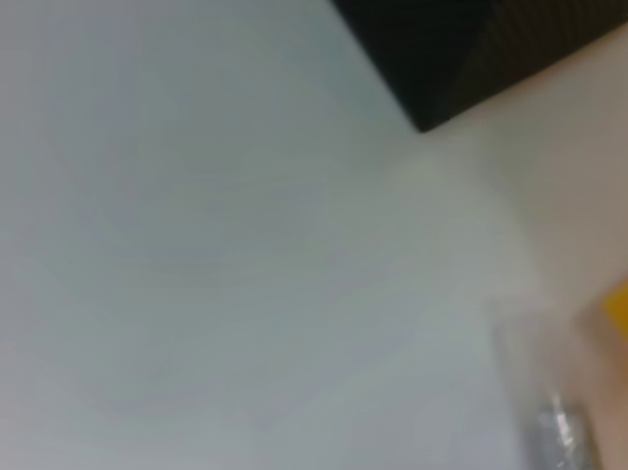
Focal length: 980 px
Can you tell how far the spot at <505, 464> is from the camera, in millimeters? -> Approximately 217 mm
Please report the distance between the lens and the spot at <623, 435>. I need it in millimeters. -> Approximately 221 mm
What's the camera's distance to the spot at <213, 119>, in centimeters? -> Approximately 23.4 cm
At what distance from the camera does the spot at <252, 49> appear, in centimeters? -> Approximately 24.1 cm
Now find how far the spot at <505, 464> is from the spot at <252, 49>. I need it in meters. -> Approximately 0.114 m
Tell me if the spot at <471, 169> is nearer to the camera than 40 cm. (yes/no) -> Yes
